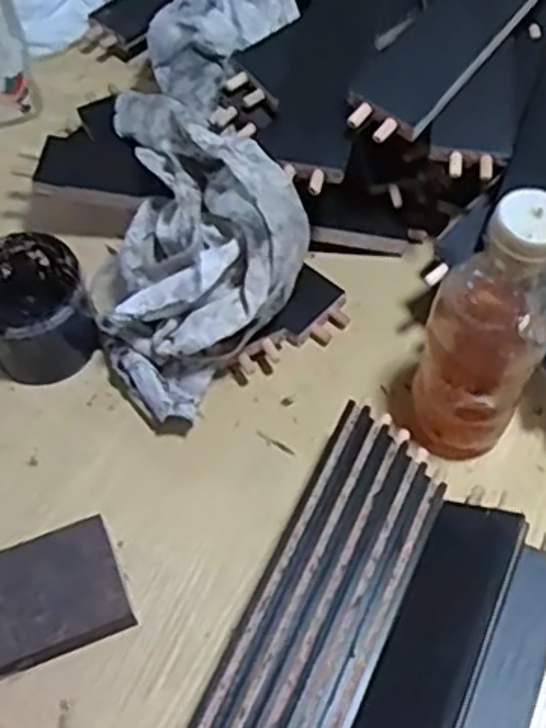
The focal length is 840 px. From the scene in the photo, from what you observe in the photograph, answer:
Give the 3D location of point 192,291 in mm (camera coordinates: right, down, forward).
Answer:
(-51, -47, 549)

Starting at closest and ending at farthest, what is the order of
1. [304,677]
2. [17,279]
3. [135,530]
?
[304,677] < [135,530] < [17,279]

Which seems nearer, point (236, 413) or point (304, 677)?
point (304, 677)

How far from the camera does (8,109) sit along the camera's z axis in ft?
2.34

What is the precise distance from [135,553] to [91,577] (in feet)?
0.13

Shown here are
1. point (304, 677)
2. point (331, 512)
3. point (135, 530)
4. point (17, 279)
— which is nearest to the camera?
point (304, 677)

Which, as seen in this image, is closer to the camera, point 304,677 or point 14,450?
point 304,677

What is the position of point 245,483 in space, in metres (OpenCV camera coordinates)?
(-0.018, 0.080, 0.563)

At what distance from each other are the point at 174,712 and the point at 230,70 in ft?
1.47

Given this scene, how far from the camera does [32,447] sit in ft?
1.87

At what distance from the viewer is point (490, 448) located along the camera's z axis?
57.3 cm

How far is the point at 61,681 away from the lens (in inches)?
19.75

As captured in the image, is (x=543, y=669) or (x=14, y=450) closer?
(x=543, y=669)

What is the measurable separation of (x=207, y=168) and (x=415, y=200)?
0.16 metres

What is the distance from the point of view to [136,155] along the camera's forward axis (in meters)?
0.64

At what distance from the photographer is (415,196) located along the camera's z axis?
64.4cm

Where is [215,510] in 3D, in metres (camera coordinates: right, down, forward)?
(-0.037, 0.096, 0.554)

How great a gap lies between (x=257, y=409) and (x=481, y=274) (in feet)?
0.65

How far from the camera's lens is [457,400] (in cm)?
52.1

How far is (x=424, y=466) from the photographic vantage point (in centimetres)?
51.5

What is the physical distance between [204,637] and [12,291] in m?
0.28

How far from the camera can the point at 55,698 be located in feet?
1.63

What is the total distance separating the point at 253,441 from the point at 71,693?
192mm
